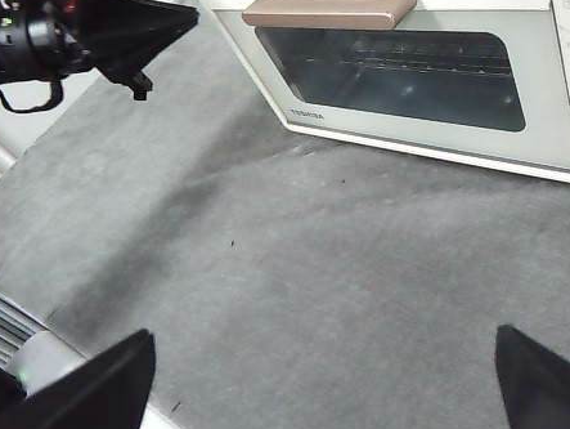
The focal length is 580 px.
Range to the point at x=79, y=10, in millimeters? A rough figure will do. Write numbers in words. four hundred forty-six millimetres
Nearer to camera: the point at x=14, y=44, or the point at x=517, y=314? the point at x=517, y=314
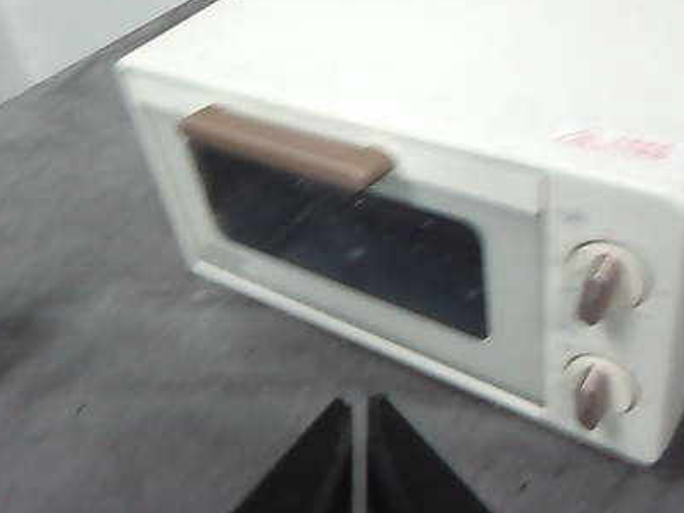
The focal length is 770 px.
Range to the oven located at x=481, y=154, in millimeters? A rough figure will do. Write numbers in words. three hundred sixty-one millimetres
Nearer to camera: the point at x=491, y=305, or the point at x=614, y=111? the point at x=614, y=111
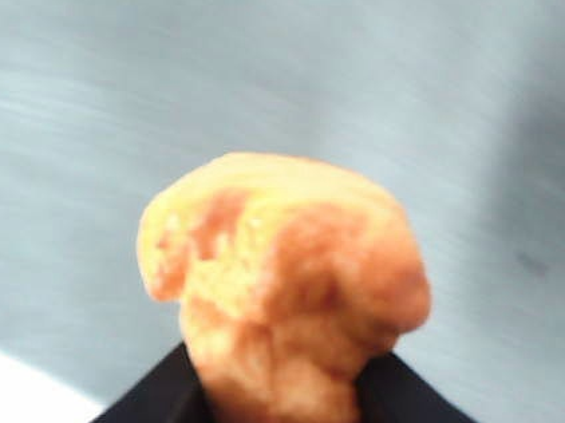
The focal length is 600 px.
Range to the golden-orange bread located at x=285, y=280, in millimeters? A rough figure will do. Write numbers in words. eighty-three millimetres
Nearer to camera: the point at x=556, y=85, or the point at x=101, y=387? the point at x=556, y=85
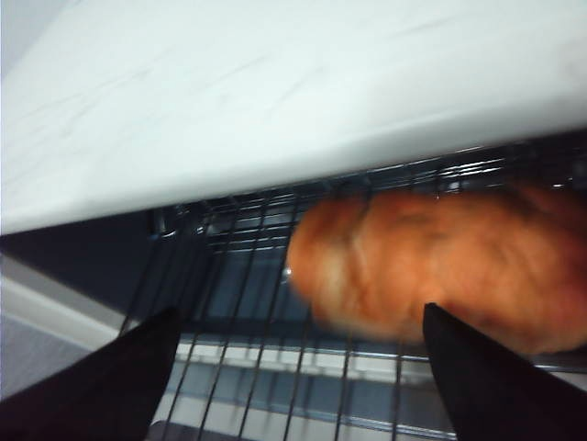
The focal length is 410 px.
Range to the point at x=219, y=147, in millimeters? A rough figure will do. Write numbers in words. eighty-three millimetres
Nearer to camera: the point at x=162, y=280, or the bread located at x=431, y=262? the bread located at x=431, y=262
